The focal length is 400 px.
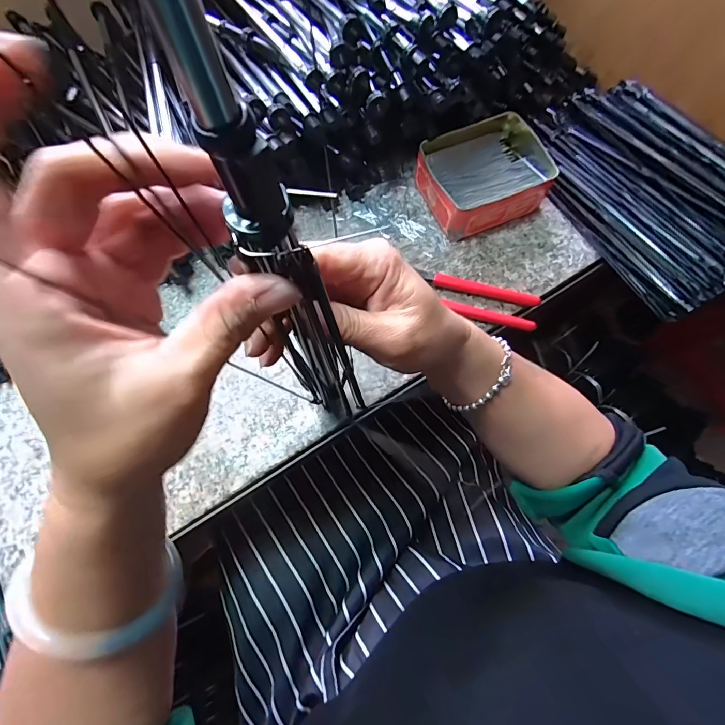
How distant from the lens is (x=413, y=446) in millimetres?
530

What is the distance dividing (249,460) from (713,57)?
0.605 meters

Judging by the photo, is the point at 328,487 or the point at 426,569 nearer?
the point at 426,569

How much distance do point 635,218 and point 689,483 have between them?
0.947 feet

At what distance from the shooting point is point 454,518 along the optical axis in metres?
0.481

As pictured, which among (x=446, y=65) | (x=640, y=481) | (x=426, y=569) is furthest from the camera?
(x=426, y=569)

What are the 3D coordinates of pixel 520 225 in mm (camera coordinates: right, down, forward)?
(173, -150, 434)

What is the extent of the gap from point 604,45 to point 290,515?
682 millimetres

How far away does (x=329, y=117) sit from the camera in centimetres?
36.1

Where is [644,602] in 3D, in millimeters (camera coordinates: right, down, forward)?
(166, 141, 233)

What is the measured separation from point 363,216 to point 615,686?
0.422 meters

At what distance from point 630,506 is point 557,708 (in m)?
0.129

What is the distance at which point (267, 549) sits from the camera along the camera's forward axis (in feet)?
1.507

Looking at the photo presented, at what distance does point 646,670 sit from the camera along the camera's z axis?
0.657ft

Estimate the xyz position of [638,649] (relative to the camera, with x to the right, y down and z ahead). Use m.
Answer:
(0.147, 0.152, 0.210)

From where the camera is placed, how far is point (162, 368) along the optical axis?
12.5 centimetres

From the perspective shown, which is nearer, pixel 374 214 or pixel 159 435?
pixel 159 435

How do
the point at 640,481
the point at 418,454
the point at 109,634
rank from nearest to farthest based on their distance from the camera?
1. the point at 109,634
2. the point at 640,481
3. the point at 418,454

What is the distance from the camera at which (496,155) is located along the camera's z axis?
1.447ft

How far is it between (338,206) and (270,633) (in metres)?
0.467

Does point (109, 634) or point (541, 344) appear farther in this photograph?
point (541, 344)

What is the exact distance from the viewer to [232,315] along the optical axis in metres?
0.129

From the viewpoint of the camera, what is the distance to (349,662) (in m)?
0.360
